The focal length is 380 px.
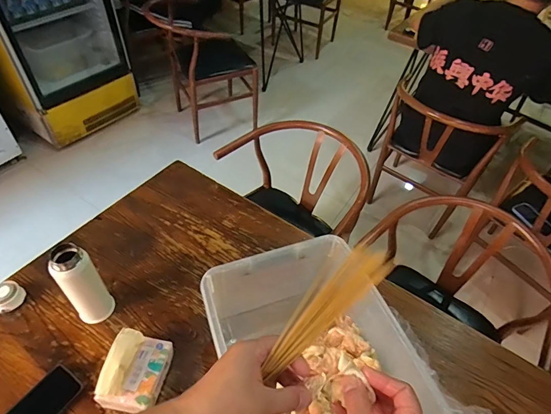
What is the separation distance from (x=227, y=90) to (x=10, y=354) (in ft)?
7.235

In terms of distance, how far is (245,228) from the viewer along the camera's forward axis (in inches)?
38.56

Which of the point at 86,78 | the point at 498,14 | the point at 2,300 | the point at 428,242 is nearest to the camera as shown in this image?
the point at 2,300

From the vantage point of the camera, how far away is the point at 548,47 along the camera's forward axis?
1245 millimetres

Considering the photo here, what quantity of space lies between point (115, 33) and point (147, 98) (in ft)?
1.371

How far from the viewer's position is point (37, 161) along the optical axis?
6.777 ft

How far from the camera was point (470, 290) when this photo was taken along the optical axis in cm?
179.3

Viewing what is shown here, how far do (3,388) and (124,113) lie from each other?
195.4 cm

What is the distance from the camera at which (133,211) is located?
1.006m

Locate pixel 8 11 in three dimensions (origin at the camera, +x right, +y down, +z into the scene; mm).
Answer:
(-1296, -945, 1858)

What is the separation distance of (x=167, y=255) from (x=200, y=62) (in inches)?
58.01

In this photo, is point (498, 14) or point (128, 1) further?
point (128, 1)

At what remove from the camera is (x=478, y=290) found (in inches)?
70.26

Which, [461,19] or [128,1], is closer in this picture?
[461,19]

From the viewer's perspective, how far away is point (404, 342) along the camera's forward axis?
0.610m

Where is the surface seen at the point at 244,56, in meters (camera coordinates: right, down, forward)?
(-0.177, -0.867, 2.177)

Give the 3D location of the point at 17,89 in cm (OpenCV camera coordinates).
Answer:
(-132.5, -60.2, 196.6)

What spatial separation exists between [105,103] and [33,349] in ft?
5.955

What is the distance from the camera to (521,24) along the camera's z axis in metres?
1.231

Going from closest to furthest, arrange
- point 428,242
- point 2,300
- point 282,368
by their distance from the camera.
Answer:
point 282,368
point 2,300
point 428,242

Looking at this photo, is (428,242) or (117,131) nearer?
(428,242)

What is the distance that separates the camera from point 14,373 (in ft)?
2.352

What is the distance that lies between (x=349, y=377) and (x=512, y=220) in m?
0.925
